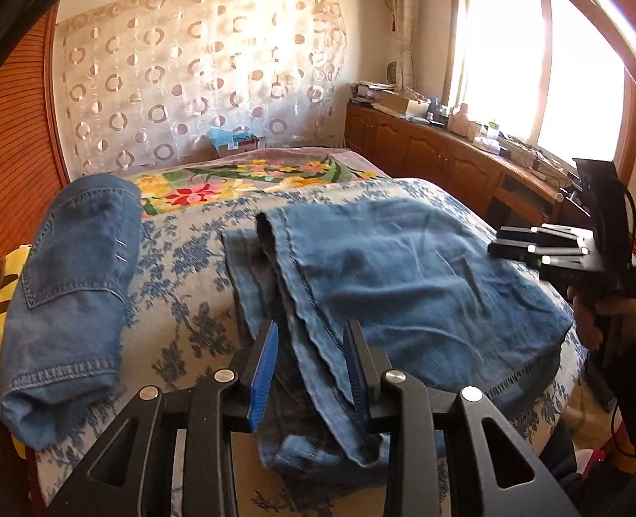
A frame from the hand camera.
Guess how far the spot at pixel (423, 344) is from the lens. [cm]
Answer:
15.9 cm
What's the distance to the spot at pixel (269, 428) from the camera position? [cm]
Answer:
12.7 cm
Quick one: depth of the spot at pixel (283, 196)? [cm]
Answer:
36.3 cm
Please report the distance between the lens and the spot at pixel (166, 361). [cm]
Answer:
16.4 cm
What is the Euclidean distance between the spot at pixel (218, 390) and the spot at pixel (423, 344)? [cm]
Answer:
14.0 cm
